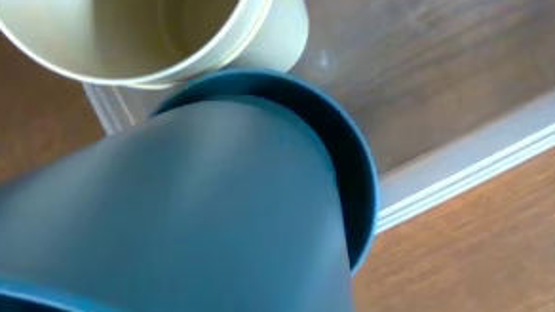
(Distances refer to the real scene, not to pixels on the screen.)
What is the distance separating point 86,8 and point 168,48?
0.245ft

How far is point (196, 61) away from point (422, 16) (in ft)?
0.72

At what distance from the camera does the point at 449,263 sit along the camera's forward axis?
1.240ft

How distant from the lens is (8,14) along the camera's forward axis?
21.0 cm

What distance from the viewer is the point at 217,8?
373 millimetres

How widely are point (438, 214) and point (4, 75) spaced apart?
28.8 centimetres

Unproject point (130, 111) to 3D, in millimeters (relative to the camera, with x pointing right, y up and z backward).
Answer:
(-69, 21, -313)

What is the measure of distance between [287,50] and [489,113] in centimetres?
13.5

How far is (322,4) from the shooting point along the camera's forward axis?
387 mm

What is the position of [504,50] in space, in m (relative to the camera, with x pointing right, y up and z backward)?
(0.138, 0.065, -0.366)

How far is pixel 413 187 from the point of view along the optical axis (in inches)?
14.40

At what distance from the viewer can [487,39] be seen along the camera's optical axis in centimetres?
36.8

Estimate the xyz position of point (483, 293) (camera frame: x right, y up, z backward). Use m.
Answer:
(0.131, -0.088, -0.374)

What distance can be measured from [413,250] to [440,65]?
11.6 centimetres

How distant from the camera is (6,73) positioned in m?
0.43

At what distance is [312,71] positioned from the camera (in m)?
0.39

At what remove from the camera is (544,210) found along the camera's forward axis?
365mm

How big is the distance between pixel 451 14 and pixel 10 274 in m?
0.35
